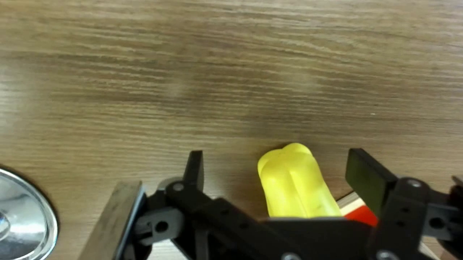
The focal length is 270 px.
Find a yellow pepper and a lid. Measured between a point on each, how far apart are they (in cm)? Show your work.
Yellow pepper: at (296, 183), depth ≈ 17.0 cm
Lid: at (25, 227), depth ≈ 20.4 cm
Difference in the image plane ≈ 20.4 cm
Depth difference = 20.4 - 17.0 = 3.4 cm
Total distance = √(difference in the image plane² + depth difference²) = √(20.4² + 3.4²) = 20.7 cm
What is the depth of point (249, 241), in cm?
7.6
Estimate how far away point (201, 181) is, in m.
0.14
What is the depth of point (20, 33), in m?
0.16
